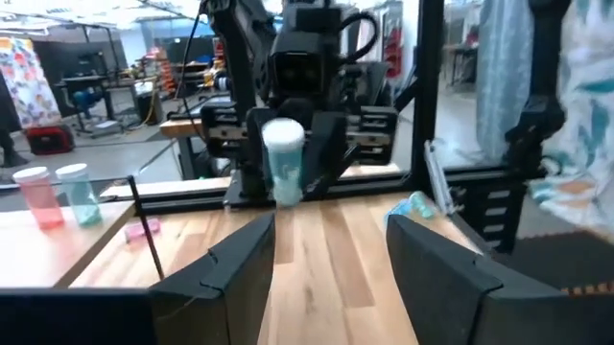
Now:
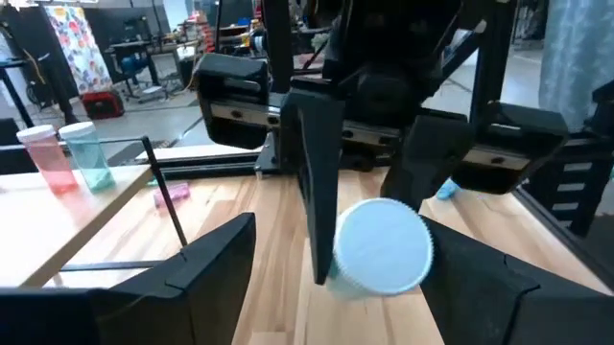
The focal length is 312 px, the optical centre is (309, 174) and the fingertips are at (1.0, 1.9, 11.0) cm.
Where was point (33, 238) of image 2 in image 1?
[29, 269]
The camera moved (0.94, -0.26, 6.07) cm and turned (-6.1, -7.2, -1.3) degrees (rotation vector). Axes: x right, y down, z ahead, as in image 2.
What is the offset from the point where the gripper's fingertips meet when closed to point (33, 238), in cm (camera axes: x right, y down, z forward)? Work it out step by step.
In image 1: (29, 269)
Lens distortion: small
Corrected for the turn = (29, 269) rotated by (6.1, 7.2, 1.3) degrees = (97, 221)
Parallax in x = 97 - 33 = 64 px
Pixels from centre = 97 - 309 = -212 px
Depth = (focal length * move right - pixels from centre * move ahead) / parallax = (312 * 0.94 - (-212) * 6.07) / 64 = (293.28 - (-1286.84)) / 64 = 1580.12 / 64 = 24.7 cm
Right of the camera ~ -22.2 cm
Down from the camera ~ 5.1 cm
From the fingertips = (right, down, depth) - fingertips = (-22.2, 5.1, 24.7) - (1.0, 1.9, 11.0) = (-23.2, 3.2, 13.7) cm
Between the fingers? no
